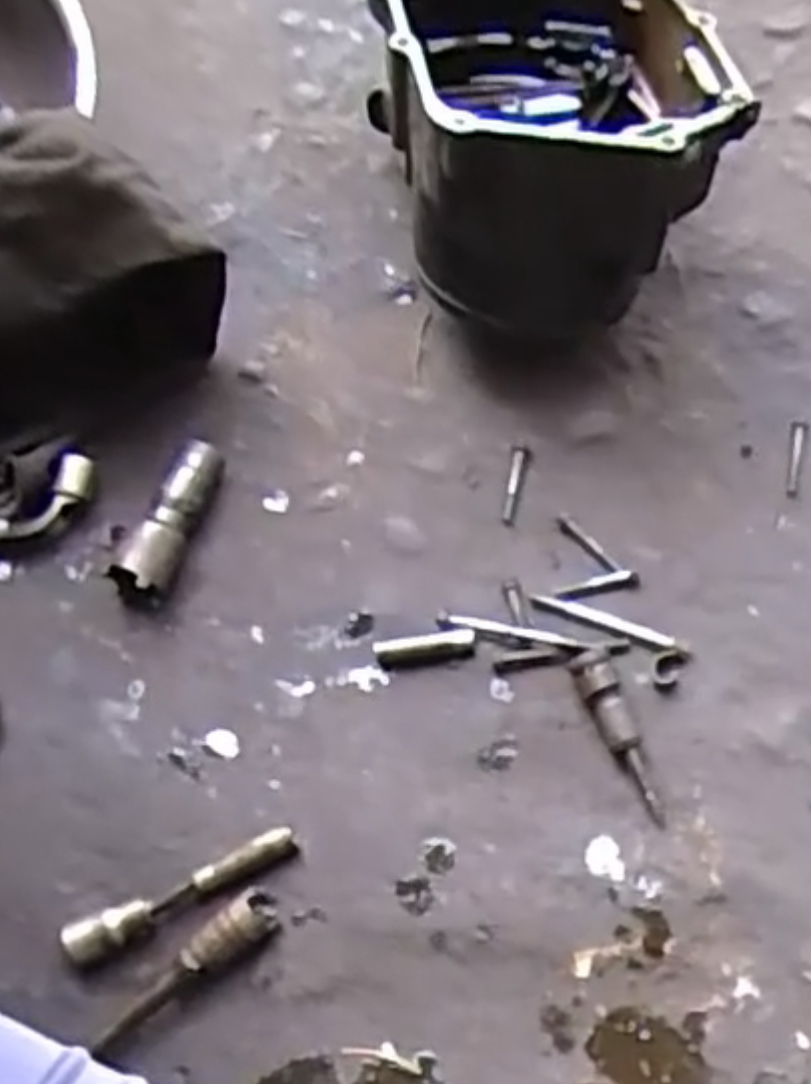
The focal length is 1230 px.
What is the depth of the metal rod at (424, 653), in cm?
62.5
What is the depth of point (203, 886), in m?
0.572
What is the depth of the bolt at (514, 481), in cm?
66.1
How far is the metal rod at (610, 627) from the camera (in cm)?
63.0
